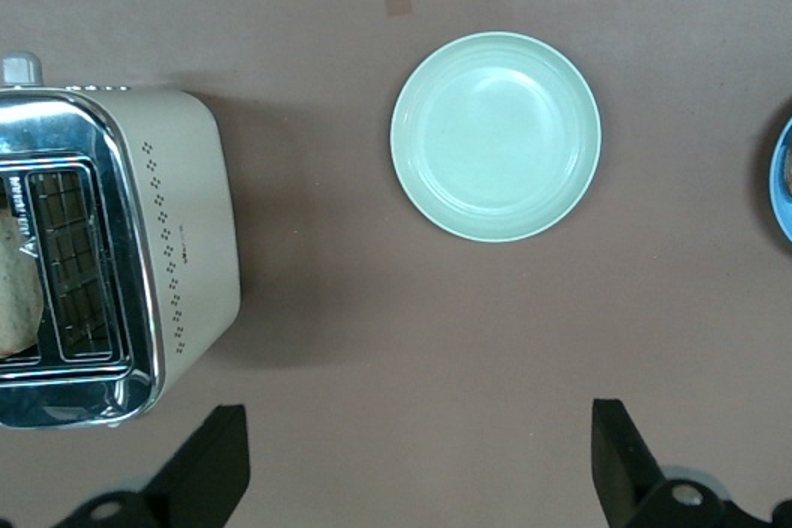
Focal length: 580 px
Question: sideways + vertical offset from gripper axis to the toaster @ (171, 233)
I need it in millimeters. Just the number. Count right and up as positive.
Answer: -213, 7

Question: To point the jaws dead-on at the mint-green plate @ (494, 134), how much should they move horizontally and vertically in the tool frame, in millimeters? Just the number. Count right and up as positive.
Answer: 42, 84

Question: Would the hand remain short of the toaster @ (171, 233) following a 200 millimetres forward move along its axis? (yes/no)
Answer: Yes

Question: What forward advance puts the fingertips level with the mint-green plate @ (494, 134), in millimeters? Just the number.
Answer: 412

